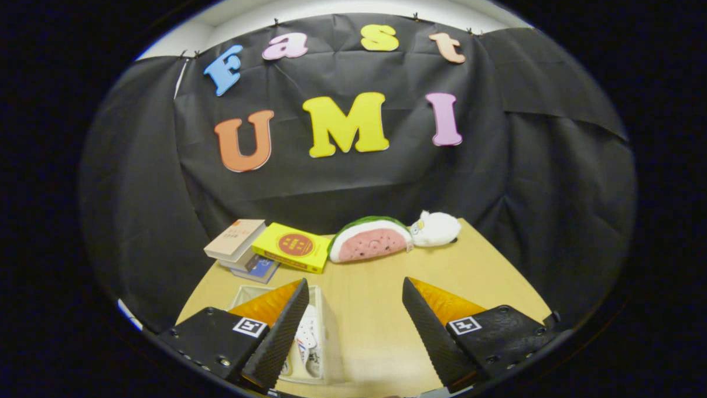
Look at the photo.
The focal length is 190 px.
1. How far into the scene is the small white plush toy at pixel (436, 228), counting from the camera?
57.1 centimeters
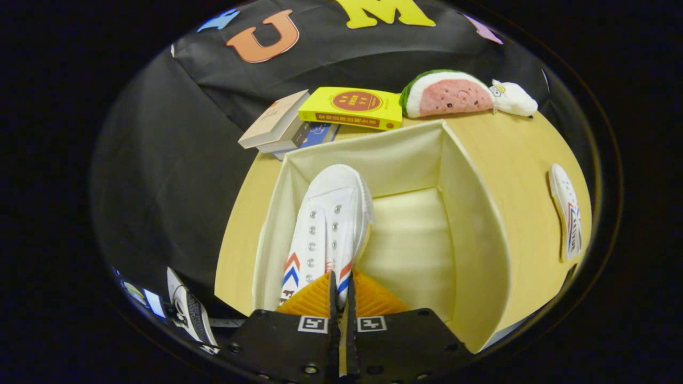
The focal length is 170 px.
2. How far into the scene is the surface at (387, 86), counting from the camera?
54.3 centimeters
